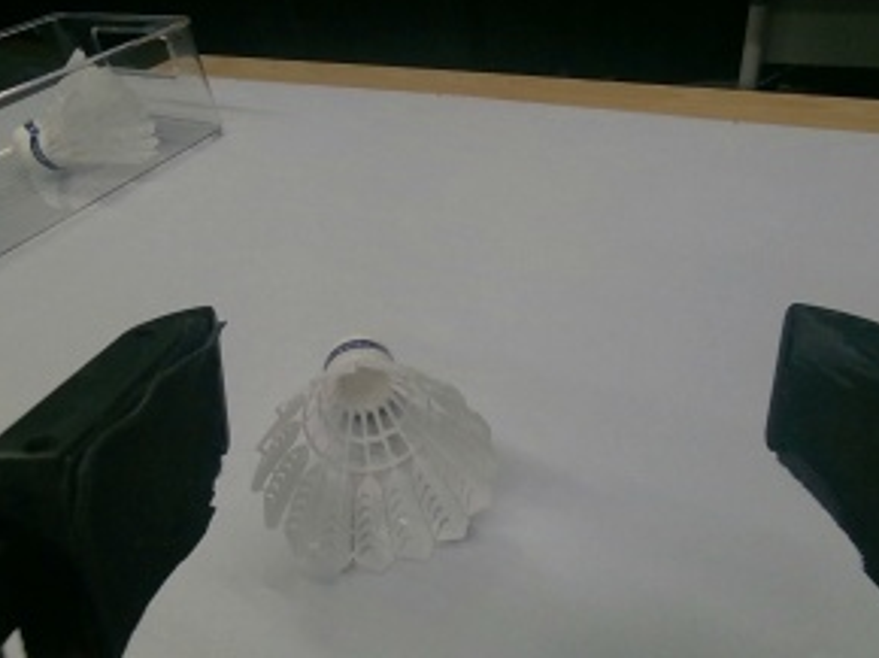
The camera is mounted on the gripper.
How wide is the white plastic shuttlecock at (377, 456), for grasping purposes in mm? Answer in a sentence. The real width of the white plastic shuttlecock at (377, 456) is roughly 63 millimeters.
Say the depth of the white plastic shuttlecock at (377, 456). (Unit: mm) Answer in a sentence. The white plastic shuttlecock at (377, 456) is at a depth of 189 millimeters.
